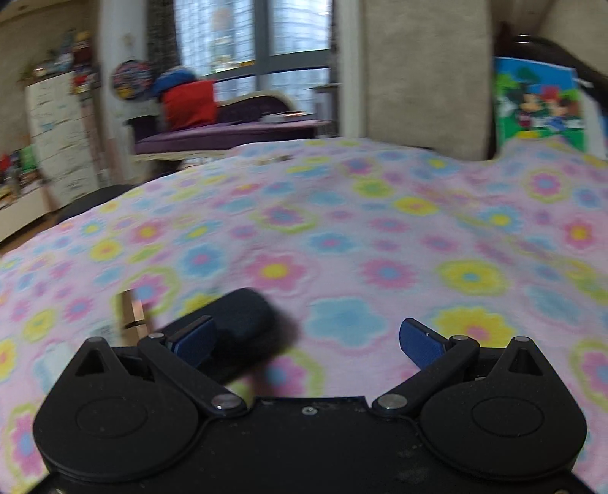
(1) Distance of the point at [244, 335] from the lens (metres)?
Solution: 0.15 m
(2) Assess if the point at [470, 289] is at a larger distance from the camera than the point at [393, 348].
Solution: Yes
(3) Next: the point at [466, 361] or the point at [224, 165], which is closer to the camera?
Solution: The point at [466, 361]
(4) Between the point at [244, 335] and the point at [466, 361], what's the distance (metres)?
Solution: 0.11 m
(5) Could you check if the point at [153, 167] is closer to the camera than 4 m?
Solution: Yes
